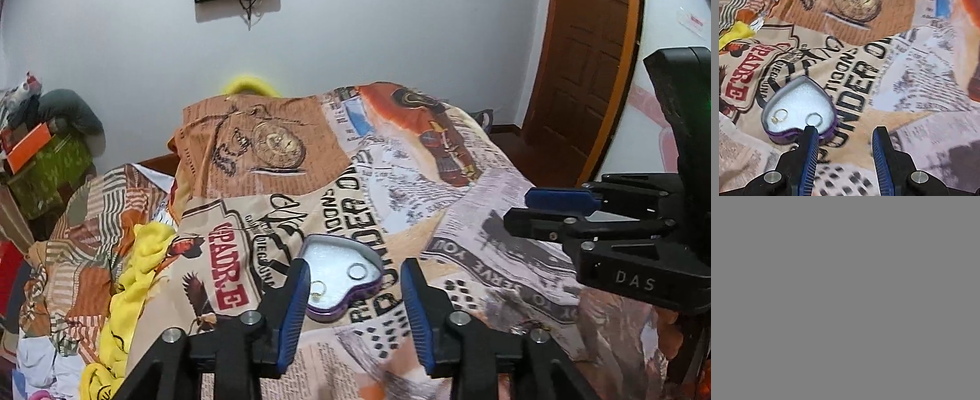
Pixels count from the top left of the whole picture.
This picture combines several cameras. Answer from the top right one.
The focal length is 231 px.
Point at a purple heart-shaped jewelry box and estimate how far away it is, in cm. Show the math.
Location: (799, 112)
Edges: (776, 143), (826, 92)
Size in pixels = sqrt((826 - 776)**2 + (143 - 92)**2) = 71 px
Real size ~ 9.9 cm
Depth = focal length * real size / size in pixels = 231 * 9.9 / 71 = 32.2 cm
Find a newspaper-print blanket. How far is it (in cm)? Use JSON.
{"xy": [943, 73], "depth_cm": 37.6}
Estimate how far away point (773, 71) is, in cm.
37.0
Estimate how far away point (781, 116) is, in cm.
30.3
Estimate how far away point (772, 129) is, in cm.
28.5
